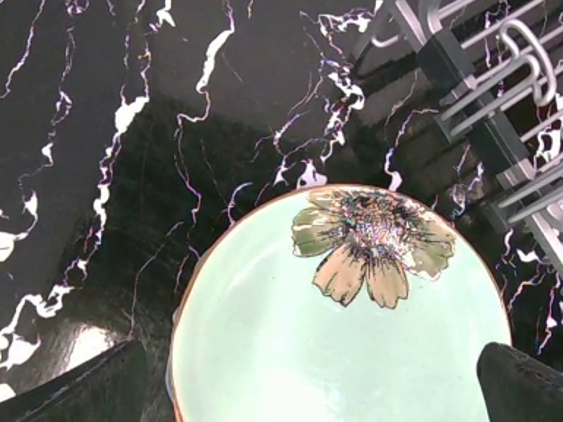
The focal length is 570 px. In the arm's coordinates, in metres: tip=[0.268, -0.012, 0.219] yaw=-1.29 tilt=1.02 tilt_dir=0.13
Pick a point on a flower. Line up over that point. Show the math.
Flower: at (379, 235)
Where the gripper would land: (248, 360)
Offset right in the image ≈ 0.077 m
Offset up in the image ≈ 0.075 m
Image right, in the arm's axes = (cos(yaw), sin(yaw)) = (cos(-1.29), sin(-1.29)) = (0.277, -0.961)
Image up, in the arm's axes = (-sin(yaw), cos(yaw)) = (0.961, 0.277)
Move = offset right × image right + offset up × image up = 0.077 × (0.277, -0.961) + 0.075 × (0.961, 0.277) = (0.093, -0.053) m
Goal = tip + move = (0.268, -0.012) + (0.093, -0.053) = (0.361, -0.065) m
Distance to move = √(0.093² + (-0.053)²) = 0.107 m
Lined up to begin with (within 0.02 m)? 0.107 ≥ 0.02, so no
